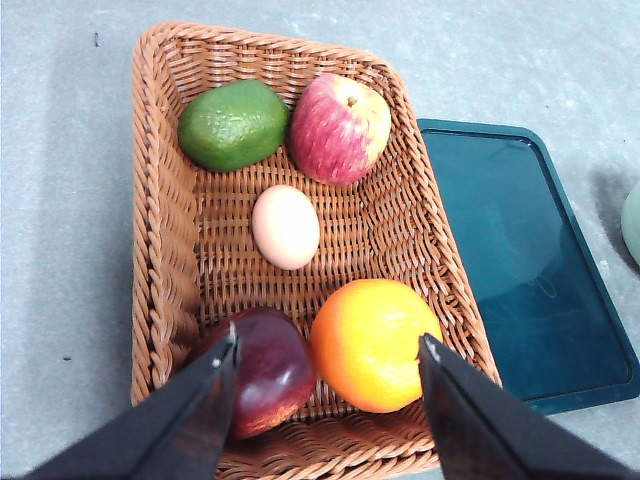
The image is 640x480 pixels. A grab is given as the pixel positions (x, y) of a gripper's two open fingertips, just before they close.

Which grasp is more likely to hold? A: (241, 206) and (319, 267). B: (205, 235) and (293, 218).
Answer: A

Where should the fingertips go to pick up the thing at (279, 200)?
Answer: [[236, 243], [322, 231]]

